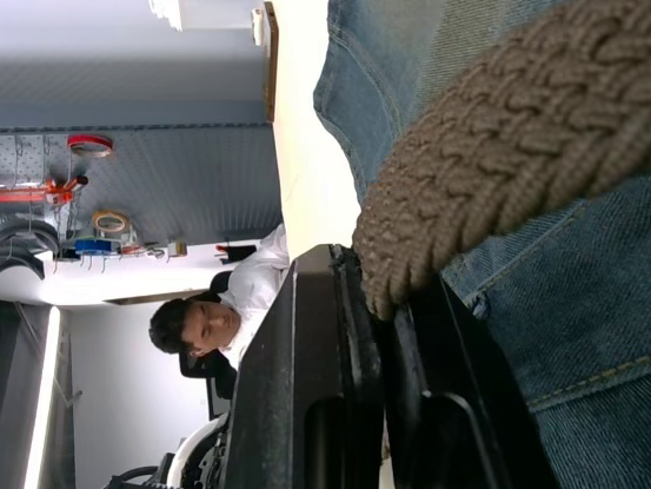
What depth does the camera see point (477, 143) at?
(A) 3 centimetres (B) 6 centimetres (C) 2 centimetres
B
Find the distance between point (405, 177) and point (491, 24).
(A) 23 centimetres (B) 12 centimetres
B
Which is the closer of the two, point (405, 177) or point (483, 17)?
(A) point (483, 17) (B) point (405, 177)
B
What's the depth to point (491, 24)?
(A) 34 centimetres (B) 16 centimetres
B
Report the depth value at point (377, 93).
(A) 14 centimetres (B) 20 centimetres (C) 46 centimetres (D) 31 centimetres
D
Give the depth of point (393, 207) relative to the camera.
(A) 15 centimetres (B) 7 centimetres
B
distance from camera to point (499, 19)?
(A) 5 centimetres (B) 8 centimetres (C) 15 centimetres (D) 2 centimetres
C
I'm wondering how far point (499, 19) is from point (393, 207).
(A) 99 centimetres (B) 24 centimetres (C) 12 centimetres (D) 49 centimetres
C
